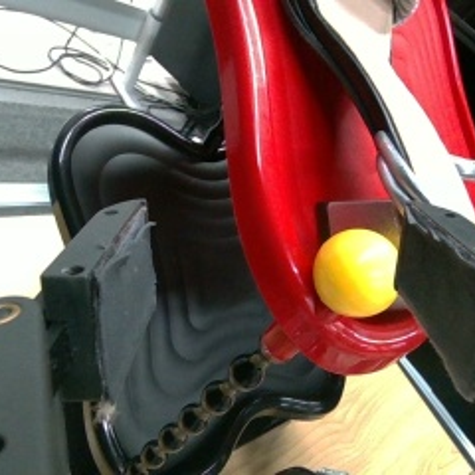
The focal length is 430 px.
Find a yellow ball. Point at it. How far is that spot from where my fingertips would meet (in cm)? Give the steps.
Where the fingertips would meet: pixel (268, 219), depth ≈ 10.8 cm
Yellow ball: pixel (355, 262), depth ≈ 14.8 cm
Ahead = object depth - fingertip depth = 14.8 - 10.8 = 4.0 cm
Right of the fingertips ≈ 3.2 cm
Down from the fingertips ≈ 1.3 cm
Distance = √(ahead² + right² + down²) = √(4.0² + 3.2² + 1.3²) = 5.3 cm
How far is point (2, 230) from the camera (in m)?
0.476
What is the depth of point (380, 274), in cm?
14.8
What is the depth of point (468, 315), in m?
0.081
